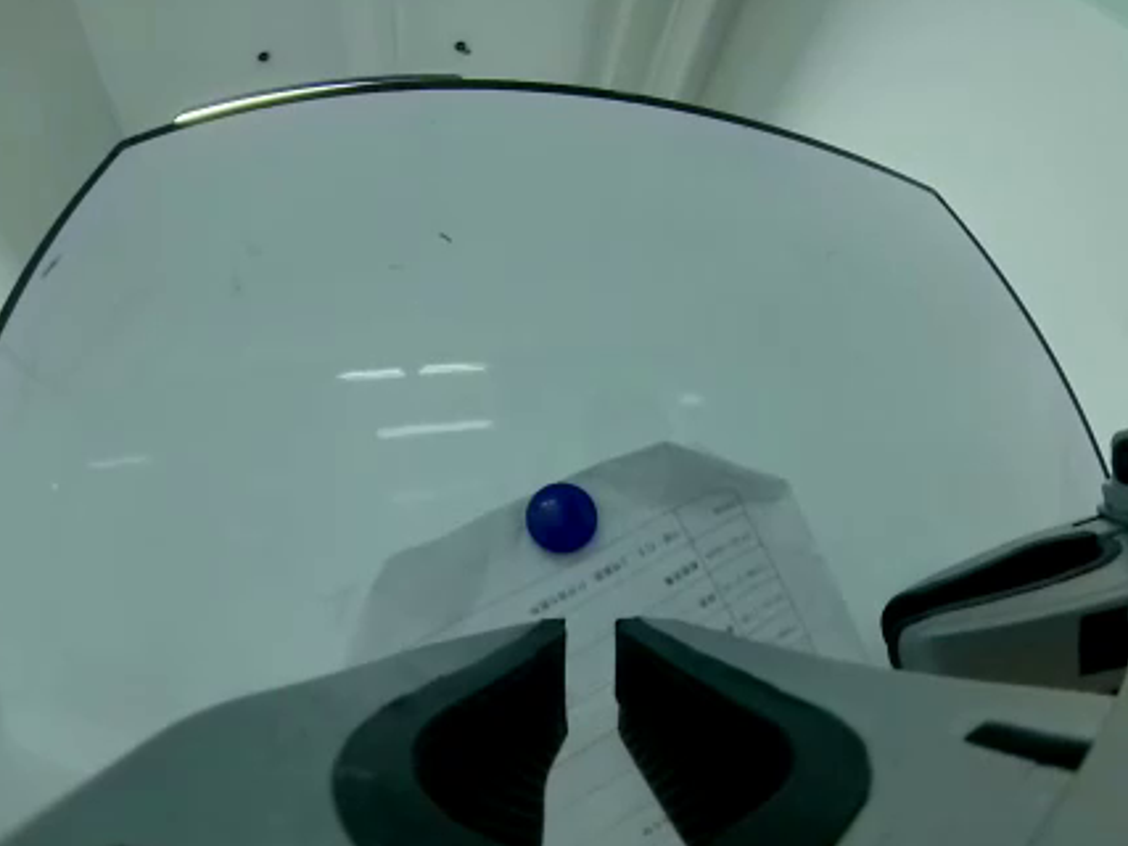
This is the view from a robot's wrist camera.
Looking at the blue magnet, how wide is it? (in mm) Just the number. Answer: 27
